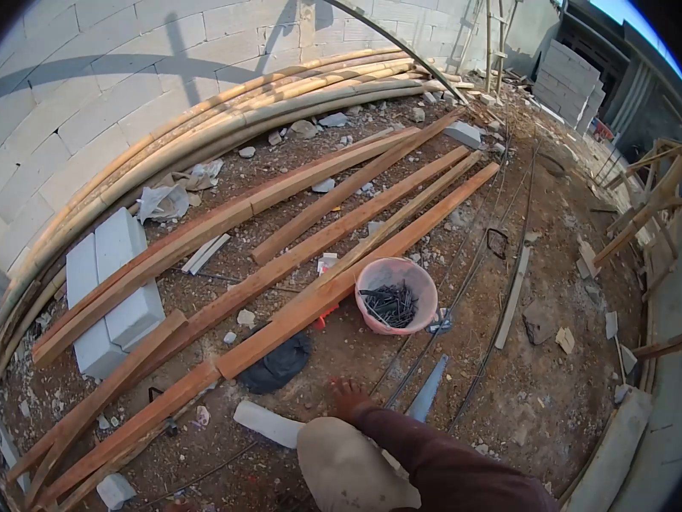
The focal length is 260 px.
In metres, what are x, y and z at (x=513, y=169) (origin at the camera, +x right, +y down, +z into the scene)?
(1.220, -0.632, 1.502)

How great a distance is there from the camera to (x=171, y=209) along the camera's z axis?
1021 mm

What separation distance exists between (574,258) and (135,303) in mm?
2136

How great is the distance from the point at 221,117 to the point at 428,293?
1.25 m

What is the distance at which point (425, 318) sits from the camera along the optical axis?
0.71m

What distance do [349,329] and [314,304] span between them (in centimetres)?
15.9

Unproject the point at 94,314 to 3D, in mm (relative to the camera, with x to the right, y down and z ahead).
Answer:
(-844, 181, 583)

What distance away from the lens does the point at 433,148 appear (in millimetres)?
1407

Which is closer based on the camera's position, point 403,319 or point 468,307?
point 403,319

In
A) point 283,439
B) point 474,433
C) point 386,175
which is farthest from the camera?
point 386,175

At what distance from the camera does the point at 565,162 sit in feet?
5.98

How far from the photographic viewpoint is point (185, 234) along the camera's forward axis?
73.7 centimetres

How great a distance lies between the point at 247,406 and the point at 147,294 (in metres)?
0.50

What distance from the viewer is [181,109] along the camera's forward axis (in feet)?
3.48

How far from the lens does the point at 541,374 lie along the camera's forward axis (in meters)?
0.77

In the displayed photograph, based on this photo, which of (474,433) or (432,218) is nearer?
(474,433)

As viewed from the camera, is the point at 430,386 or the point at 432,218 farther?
the point at 432,218

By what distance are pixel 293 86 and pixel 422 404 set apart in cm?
166.9

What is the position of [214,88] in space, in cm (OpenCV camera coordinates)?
(-68.7, -95.5, 111.9)

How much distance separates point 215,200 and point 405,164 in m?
0.95

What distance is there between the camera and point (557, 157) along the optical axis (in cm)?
183.1

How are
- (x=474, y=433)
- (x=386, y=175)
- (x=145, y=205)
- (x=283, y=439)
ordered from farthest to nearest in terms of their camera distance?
(x=386, y=175) > (x=145, y=205) > (x=474, y=433) > (x=283, y=439)

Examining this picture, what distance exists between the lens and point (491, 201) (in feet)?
4.18
